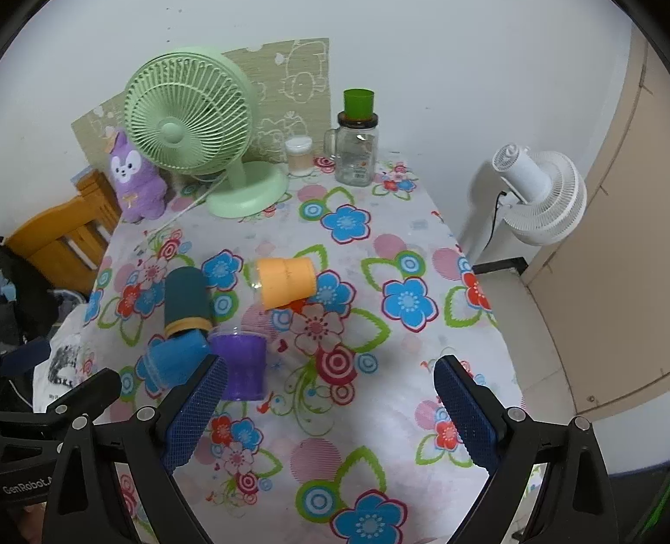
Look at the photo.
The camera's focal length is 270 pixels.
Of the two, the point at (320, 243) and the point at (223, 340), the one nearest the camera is the point at (223, 340).
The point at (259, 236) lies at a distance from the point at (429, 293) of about 285 millimetres.
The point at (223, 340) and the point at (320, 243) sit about 221 millimetres from each other.
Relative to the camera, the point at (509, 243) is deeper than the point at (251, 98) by 801 millimetres.
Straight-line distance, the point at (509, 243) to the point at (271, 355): 1214 millimetres.
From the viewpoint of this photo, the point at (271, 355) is 317 millimetres away.
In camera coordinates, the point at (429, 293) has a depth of 363 millimetres.
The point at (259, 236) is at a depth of 433 millimetres.
